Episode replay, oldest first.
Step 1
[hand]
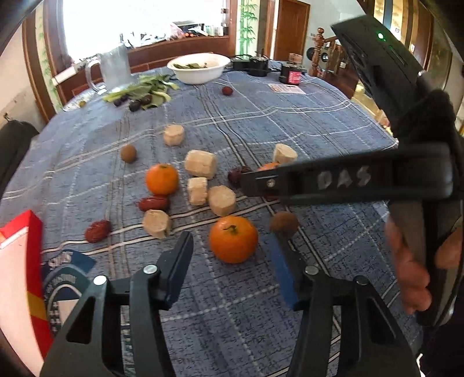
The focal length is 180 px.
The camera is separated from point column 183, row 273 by 8 cm.
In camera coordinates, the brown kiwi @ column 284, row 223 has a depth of 13 cm.
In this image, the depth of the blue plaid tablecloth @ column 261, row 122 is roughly 26 cm.
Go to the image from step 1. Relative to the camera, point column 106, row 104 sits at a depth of 33 cm.
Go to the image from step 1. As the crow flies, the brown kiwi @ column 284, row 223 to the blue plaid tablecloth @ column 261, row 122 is 18 cm.
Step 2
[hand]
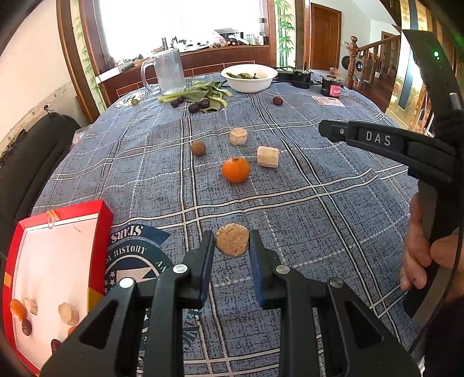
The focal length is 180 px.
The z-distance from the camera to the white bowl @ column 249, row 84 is 37 cm.
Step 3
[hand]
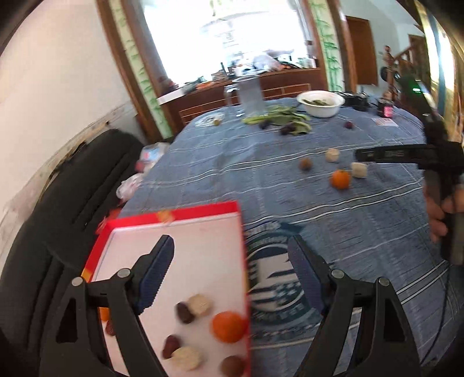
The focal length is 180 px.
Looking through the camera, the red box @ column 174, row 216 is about 27 cm away.
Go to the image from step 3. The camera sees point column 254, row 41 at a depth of 96 cm.
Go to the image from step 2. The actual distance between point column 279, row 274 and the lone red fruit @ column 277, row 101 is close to 38 cm.
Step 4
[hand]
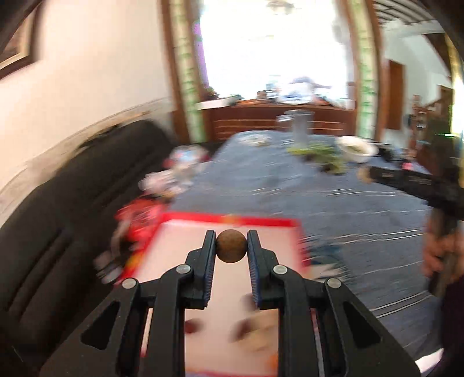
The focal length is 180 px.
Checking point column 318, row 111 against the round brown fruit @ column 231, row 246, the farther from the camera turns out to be point column 318, row 111.
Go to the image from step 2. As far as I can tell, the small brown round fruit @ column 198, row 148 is 25 cm from the camera.
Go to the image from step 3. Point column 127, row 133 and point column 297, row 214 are 134 cm apart.
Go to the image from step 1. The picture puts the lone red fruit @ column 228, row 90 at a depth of 31 cm.
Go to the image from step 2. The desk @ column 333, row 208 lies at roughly 18 cm from the camera.
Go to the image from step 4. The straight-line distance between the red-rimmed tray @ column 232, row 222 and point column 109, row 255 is 56 cm.
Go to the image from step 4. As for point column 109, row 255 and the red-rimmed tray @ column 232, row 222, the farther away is point column 109, row 255.
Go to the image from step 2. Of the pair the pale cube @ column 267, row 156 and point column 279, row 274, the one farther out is the pale cube @ column 267, row 156.
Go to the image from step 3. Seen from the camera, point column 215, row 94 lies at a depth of 110 cm.
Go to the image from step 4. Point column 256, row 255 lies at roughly 10 cm from the camera.
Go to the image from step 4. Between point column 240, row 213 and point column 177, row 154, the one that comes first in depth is point column 240, row 213.
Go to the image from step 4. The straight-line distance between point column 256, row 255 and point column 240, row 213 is 29 cm.
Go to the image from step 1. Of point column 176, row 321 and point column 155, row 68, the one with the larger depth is point column 155, row 68.
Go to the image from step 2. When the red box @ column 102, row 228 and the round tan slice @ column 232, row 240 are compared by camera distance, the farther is the red box.
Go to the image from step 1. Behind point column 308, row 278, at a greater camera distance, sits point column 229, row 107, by 22 cm.
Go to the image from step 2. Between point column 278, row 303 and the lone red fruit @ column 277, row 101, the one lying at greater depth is the lone red fruit @ column 277, row 101.
